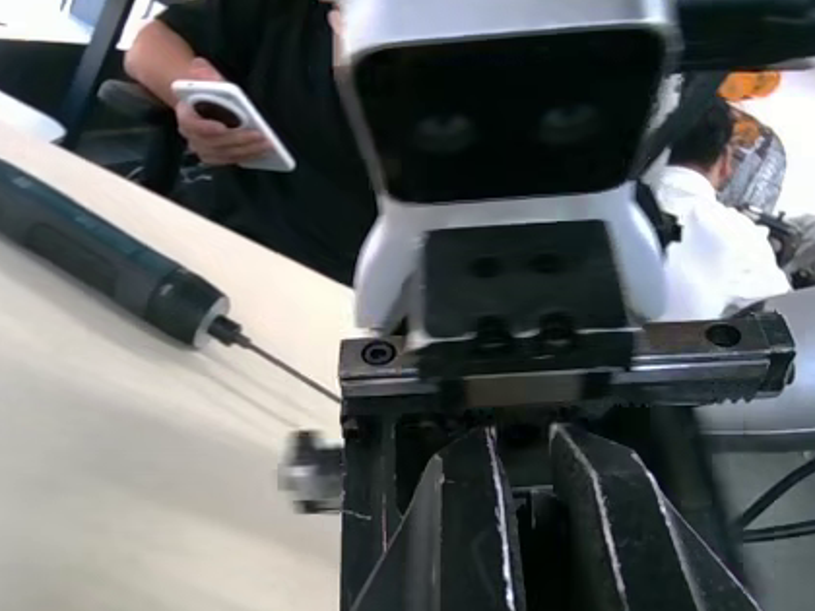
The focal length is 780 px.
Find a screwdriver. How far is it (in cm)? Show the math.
Pixel: (33, 214)
Endpoints: (129, 309), (162, 255)
Span in the image = √((162 - 129)² + (309 - 255)²) = 63 px
Physical span ≈ 3.6 cm
Distance = focal length · physical span / span in the image = 780 · 3.6 / 63 = 44.6 cm
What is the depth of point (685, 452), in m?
0.14
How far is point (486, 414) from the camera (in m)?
0.13
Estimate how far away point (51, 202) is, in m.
0.42
